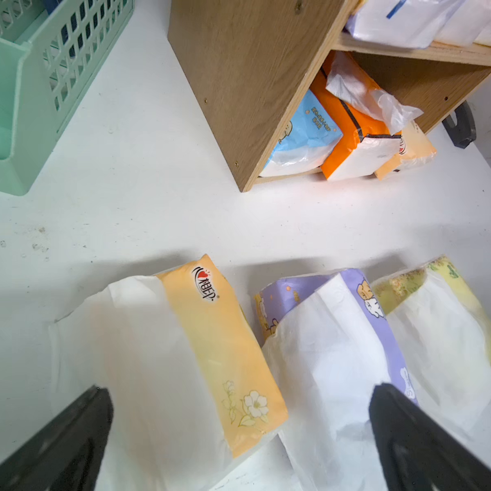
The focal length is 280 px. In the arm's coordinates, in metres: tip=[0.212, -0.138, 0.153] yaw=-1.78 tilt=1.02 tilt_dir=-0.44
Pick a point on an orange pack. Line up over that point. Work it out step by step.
Orange pack: at (366, 147)
Spot straight below the gripper: (192, 401)
Error right in the picture ≈ 0.176 m
Error up in the picture ≈ 0.242 m
Picture right, in the arm's axes = (cos(yaw), sin(yaw)) = (cos(-1.78), sin(-1.78)) = (-0.208, -0.978)
Picture up, in the arm's axes = (-sin(yaw), cos(yaw)) = (0.978, -0.208)
Move = error right × picture right + error up × picture up = 0.176 × (-0.208, -0.978) + 0.242 × (0.978, -0.208) = (0.200, -0.222) m
New position = tip + move = (0.212, -0.138) + (0.200, -0.222) = (0.412, -0.360) m
Distance to move = √(0.200² + (-0.222)²) = 0.299 m
Already lined up (within 0.02 m)? 0.299 ≥ 0.02, so no
